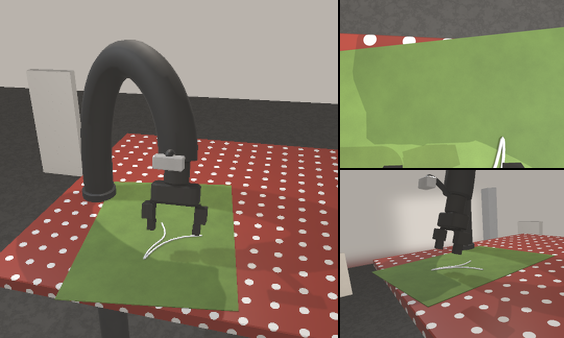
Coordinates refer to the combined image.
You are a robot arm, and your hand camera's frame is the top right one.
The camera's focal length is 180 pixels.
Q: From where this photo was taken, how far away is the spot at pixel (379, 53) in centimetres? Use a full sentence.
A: The range from the camera to the spot at pixel (379, 53) is 22.6 cm.
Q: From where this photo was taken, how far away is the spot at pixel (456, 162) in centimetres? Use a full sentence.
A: The range from the camera to the spot at pixel (456, 162) is 20.3 cm.
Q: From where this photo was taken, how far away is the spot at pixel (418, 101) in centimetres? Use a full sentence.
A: The range from the camera to the spot at pixel (418, 101) is 21.6 cm.
